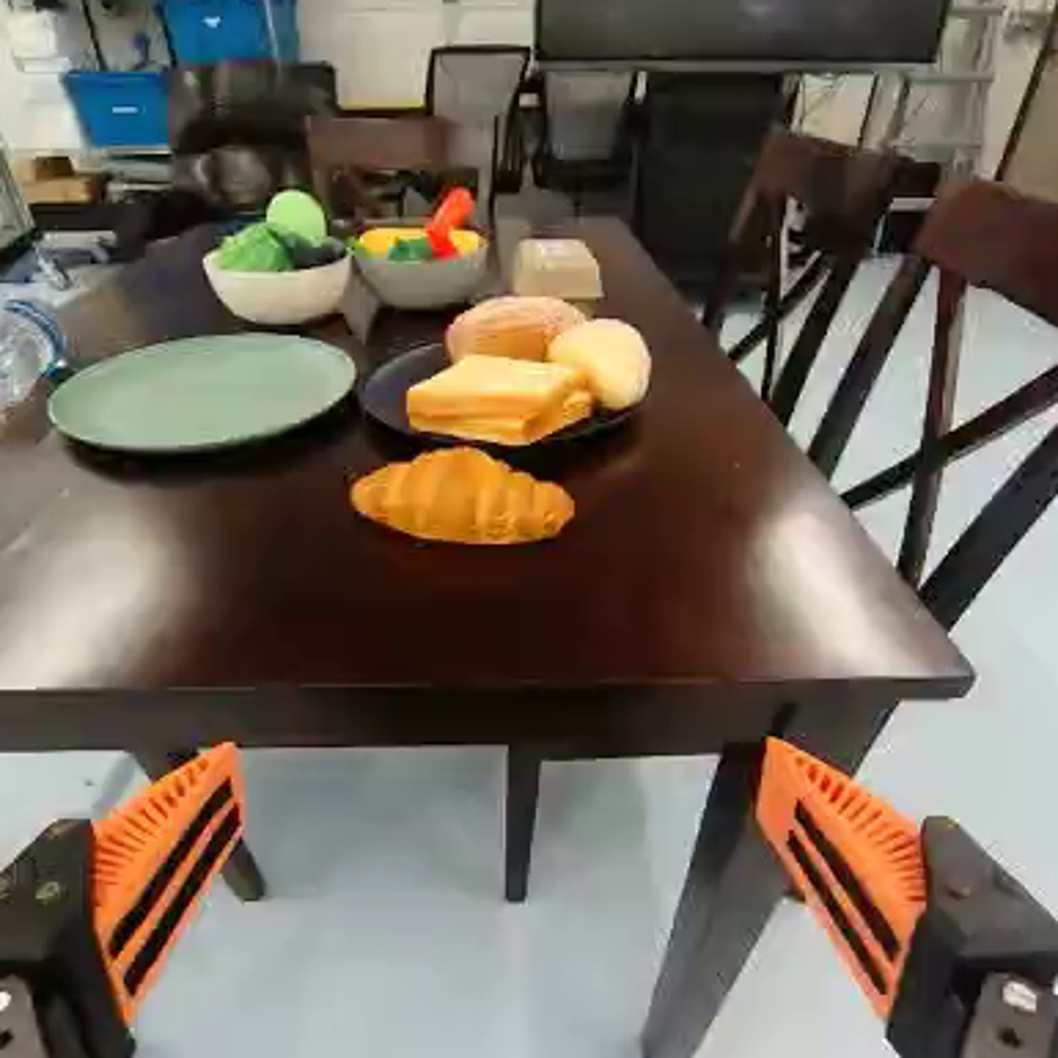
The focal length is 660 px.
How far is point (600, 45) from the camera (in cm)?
283.0
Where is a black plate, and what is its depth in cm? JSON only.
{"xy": [386, 388], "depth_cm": 58.0}
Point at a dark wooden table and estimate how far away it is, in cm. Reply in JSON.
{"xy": [693, 567], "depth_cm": 39.3}
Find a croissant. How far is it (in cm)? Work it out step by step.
Location: (465, 498)
Edges: (350, 497), (570, 497)
Size in pixels = 570 − 350 = 220 px
True size ≈ 14.1 cm
Distance from the camera = focal length × true size / size in pixels = 660 × 14.1 / 220 = 42.3 cm
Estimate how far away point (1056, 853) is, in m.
0.991
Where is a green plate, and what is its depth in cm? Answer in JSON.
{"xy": [204, 394], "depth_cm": 57.7}
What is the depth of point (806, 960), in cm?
87.0
